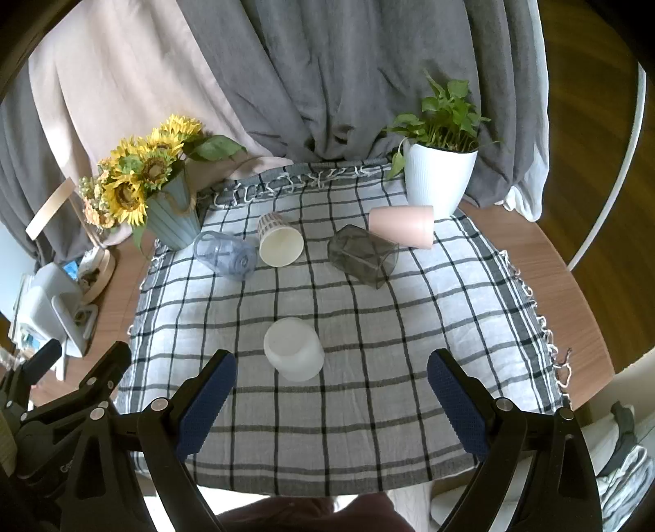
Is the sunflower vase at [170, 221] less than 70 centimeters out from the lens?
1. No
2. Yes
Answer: 2
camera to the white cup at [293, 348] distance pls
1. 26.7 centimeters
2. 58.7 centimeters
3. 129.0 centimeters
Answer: 1
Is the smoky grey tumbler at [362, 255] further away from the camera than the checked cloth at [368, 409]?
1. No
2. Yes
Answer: 2
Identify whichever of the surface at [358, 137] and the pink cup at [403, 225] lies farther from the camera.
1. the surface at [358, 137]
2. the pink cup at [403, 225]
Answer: 1
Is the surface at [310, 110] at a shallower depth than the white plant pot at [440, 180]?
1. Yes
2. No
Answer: 2
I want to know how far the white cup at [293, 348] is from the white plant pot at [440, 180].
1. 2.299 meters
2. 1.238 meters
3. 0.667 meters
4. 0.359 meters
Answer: 4
